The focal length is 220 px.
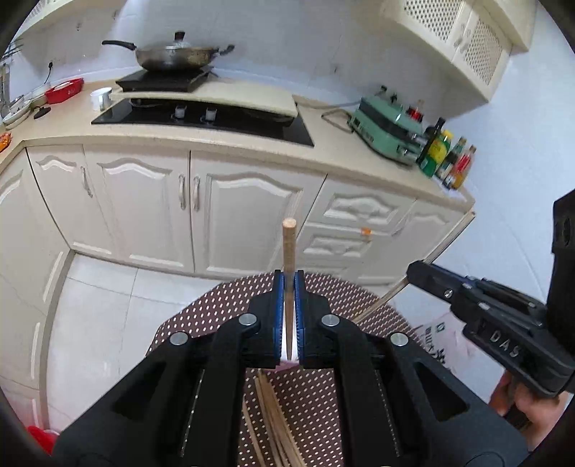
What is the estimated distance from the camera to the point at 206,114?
56.2 cm

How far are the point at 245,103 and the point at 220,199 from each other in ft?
0.996

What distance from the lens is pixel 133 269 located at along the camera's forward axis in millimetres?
938

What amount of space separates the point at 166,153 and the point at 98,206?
1.378 feet

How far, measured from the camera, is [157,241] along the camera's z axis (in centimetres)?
79.5

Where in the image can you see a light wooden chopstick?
(288, 244)

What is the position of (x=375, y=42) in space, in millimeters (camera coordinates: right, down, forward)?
(416, -860, 743)

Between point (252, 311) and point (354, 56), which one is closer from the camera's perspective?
point (252, 311)

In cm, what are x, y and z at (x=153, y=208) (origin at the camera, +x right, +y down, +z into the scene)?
(-46.8, -4.6, 66.4)

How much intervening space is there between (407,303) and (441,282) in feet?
4.255

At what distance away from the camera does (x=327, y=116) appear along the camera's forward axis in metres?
0.946

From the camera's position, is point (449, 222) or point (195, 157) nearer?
point (195, 157)

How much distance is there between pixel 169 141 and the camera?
49.6cm

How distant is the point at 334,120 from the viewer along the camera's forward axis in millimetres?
927

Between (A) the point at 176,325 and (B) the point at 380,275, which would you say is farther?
(B) the point at 380,275

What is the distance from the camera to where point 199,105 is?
1.885 ft

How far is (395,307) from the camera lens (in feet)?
4.045

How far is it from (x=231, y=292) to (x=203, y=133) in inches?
16.79
